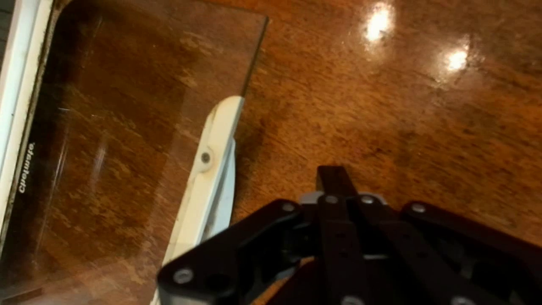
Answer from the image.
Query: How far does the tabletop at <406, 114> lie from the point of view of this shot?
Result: 17 centimeters from the camera.
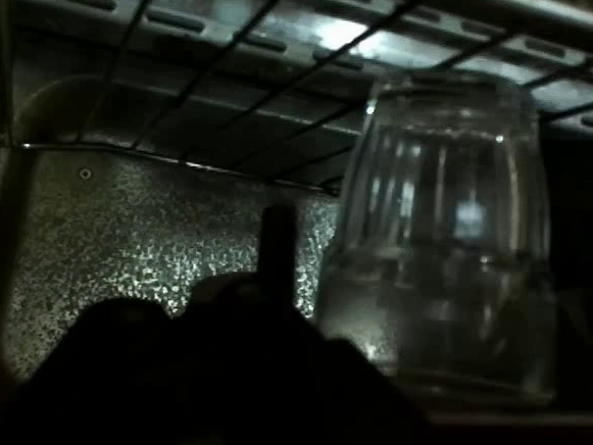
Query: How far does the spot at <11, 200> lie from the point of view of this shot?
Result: 29 centimeters from the camera.
